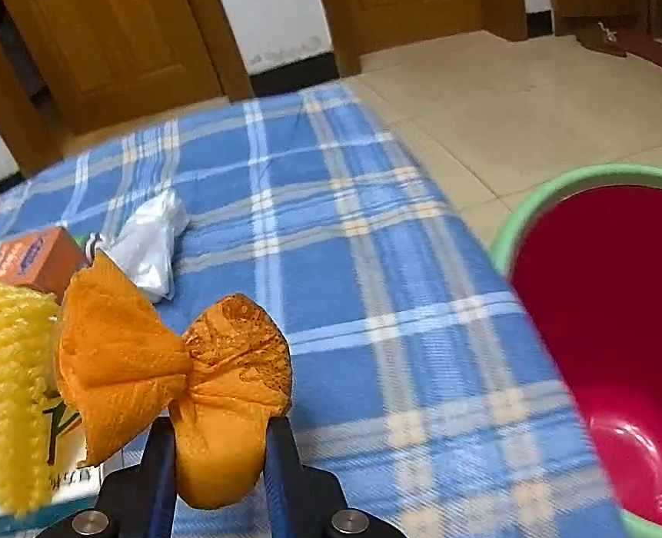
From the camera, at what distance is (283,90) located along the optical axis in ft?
5.90

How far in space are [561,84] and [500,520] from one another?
1841 millimetres

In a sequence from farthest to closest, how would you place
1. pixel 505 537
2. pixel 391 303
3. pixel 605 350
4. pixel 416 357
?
pixel 605 350, pixel 391 303, pixel 416 357, pixel 505 537

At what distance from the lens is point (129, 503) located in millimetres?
73

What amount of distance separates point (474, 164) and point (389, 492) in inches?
48.29

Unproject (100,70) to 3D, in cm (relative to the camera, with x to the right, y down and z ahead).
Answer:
(-96.0, -90.3, 178.5)

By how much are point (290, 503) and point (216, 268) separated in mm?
173

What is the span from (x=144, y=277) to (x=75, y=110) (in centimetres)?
213.0

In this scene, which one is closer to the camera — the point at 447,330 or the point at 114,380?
the point at 114,380

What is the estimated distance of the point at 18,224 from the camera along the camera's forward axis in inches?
12.67

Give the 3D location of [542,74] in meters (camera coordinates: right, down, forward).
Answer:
(0.864, -0.757, 1.636)

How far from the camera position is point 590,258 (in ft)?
0.99

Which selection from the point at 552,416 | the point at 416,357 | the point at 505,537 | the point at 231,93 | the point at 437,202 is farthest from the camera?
the point at 231,93

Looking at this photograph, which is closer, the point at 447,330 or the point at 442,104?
the point at 447,330

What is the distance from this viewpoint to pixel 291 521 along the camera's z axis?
0.245 ft

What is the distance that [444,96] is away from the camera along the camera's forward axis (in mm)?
1582

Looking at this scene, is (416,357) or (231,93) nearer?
(416,357)

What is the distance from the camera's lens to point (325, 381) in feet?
0.59

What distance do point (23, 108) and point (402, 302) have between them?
1972 mm

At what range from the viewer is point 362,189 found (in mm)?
266

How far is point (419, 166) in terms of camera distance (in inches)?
11.01

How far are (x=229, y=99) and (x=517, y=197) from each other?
47.10 inches

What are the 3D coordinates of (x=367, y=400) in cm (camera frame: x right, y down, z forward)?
(1.5, 4.8, 17.1)
